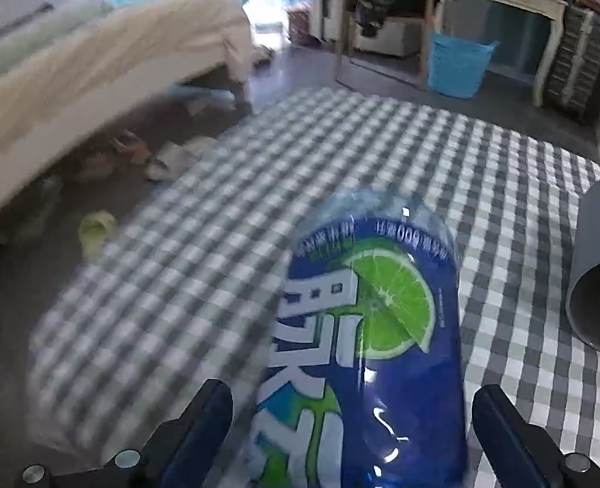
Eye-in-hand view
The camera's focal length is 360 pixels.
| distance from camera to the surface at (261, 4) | 233 centimeters. |
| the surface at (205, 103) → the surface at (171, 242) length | 164 centimeters. |
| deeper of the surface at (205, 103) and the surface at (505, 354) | The surface at (205, 103). |
